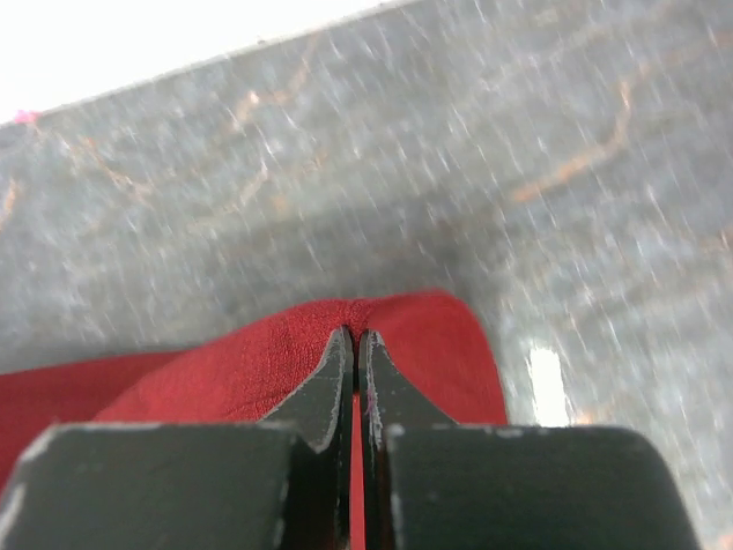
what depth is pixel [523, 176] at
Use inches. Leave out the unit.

12.9

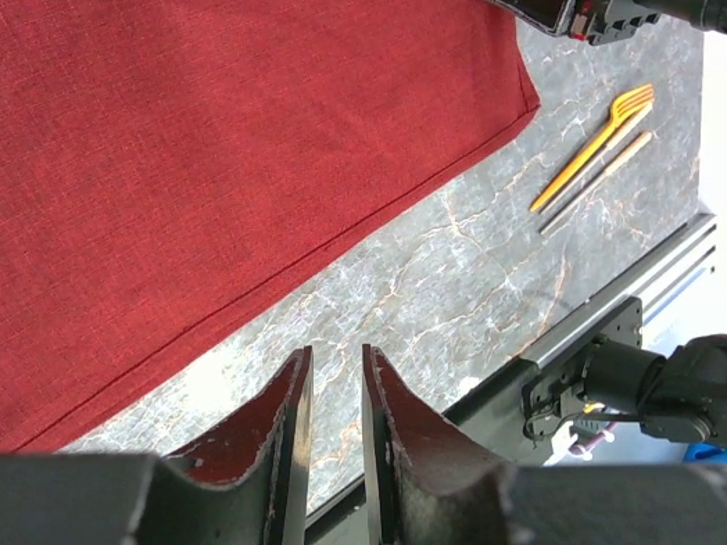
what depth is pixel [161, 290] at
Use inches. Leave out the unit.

10.3

